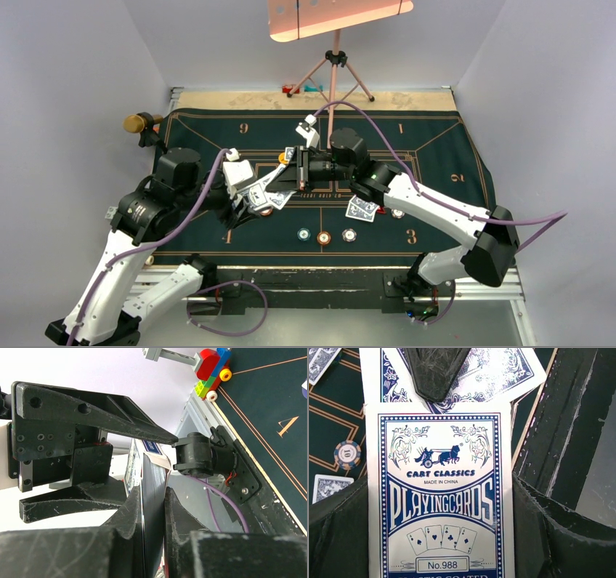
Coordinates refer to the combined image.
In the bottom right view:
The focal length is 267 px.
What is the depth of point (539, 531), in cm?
7.5
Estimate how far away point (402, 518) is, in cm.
8.2
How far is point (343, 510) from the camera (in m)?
0.090
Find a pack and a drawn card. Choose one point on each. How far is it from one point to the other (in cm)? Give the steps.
Pack: pixel (438, 442), depth ≈ 12.1 cm
Drawn card: pixel (501, 361), depth ≈ 12.7 cm
Offset across the image ≈ 4.8 cm
Depth offset = 12.7 − 12.1 = 0.6 cm
Straight-line distance = √(offset across the image² + depth offset²) = √(4.8² + 0.6²) = 4.8 cm
